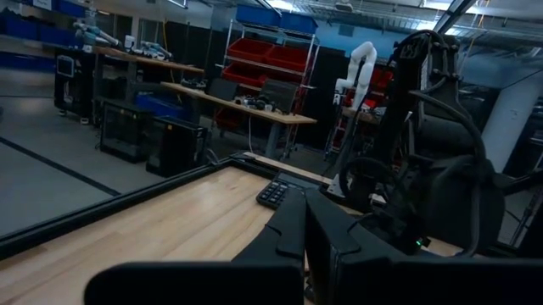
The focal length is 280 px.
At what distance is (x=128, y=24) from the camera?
427.0 centimetres

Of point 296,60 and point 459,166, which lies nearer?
point 459,166

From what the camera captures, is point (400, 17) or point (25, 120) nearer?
point (25, 120)

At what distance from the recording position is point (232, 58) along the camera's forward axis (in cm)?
361.8

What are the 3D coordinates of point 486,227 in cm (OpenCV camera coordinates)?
(17.9, 6.1, 22.8)

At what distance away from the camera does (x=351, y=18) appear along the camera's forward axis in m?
3.923

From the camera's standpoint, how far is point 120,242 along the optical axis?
0.385 metres

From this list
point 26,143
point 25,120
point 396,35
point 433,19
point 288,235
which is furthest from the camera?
point 396,35

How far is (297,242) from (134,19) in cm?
524.3

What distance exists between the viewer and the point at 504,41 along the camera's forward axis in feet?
12.182

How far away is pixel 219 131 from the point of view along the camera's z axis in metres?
3.789

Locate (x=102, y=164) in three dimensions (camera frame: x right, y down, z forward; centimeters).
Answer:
(-161.3, 9.4, 257.2)

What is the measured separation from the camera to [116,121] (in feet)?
9.323

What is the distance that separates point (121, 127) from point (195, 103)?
0.974 meters

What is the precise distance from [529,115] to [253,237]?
4.920 metres

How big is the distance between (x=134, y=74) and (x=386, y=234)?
149.89 inches

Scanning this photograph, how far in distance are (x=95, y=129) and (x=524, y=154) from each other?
5848 mm

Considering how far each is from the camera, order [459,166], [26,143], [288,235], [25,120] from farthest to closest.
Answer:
[25,120], [26,143], [459,166], [288,235]

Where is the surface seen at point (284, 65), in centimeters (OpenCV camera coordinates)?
(14.6, -114.5, 352.0)

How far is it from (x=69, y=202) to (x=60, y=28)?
3.712 m

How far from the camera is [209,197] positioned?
579mm

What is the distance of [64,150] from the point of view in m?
2.706
